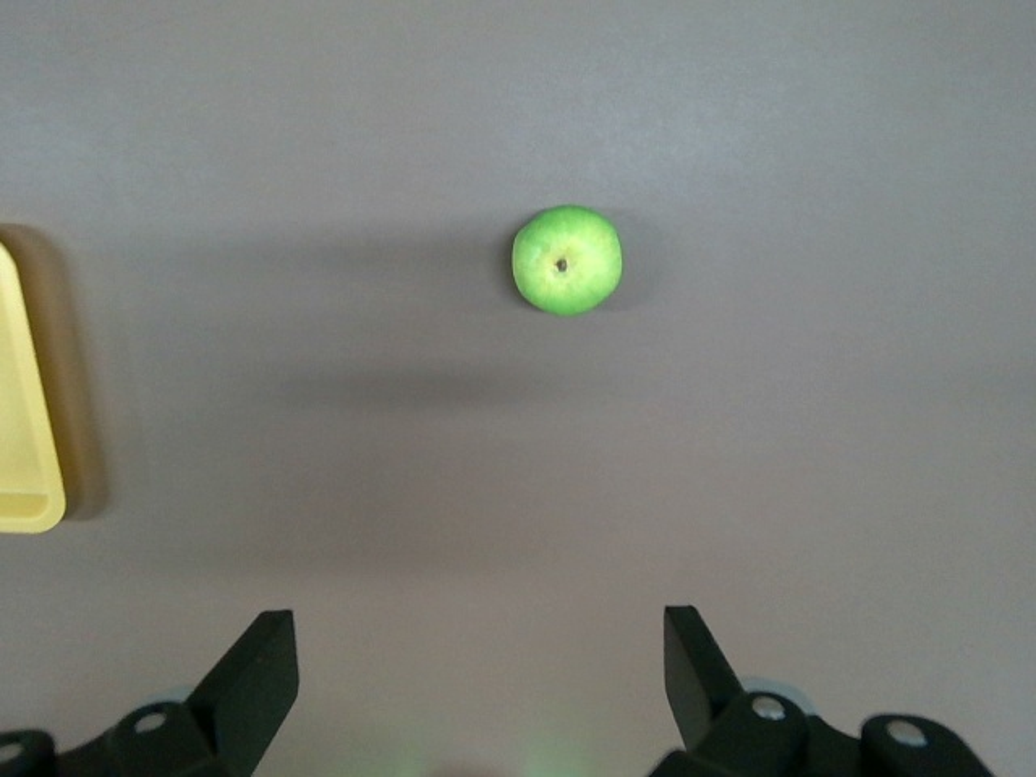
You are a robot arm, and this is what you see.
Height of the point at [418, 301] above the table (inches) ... 0.0
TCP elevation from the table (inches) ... 14.0
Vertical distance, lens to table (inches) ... 19.4
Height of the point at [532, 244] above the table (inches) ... 2.3
